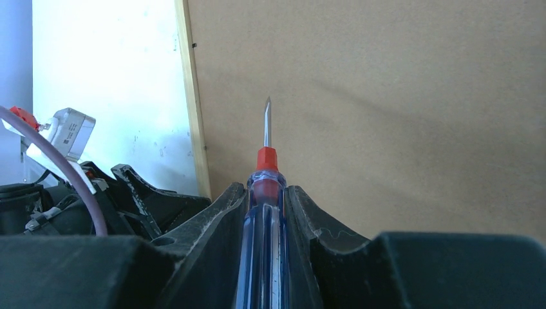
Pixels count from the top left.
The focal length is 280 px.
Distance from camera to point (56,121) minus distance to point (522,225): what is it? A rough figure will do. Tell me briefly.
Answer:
Roughly 4 centimetres.
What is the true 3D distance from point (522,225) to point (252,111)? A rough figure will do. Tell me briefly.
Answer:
Roughly 25 centimetres in a straight line.
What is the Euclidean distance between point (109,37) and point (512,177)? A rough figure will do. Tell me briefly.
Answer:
I get 52 centimetres.
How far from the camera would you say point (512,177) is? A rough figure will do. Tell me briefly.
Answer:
The depth is 20 centimetres.
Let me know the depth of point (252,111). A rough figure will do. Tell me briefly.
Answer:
Depth: 30 centimetres.
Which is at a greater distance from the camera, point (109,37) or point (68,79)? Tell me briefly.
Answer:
Point (68,79) is deeper.
